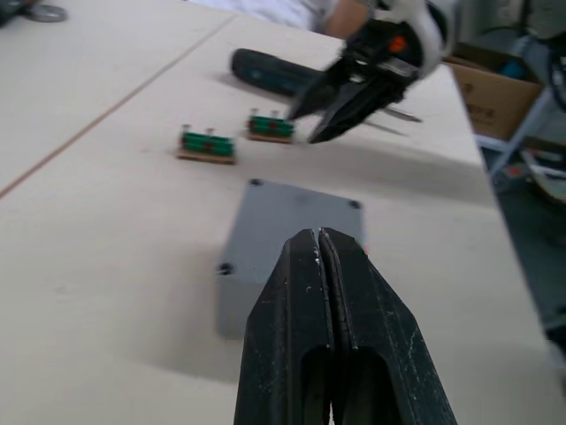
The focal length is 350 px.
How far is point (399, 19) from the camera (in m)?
0.261
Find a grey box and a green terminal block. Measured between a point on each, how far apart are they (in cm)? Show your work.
Grey box: at (276, 210), depth ≈ 19.6 cm
Green terminal block: at (197, 146), depth ≈ 30.3 cm
Offset in the image plane ≈ 9.0 cm
Depth offset = 30.3 − 19.6 = 10.7 cm
Straight-line distance = √(offset in the image plane² + depth offset²) = √(9.0² + 10.7²) = 14.0 cm
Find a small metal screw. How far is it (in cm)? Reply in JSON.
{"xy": [226, 269], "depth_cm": 16.2}
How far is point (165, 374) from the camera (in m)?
0.176
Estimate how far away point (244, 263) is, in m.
0.164
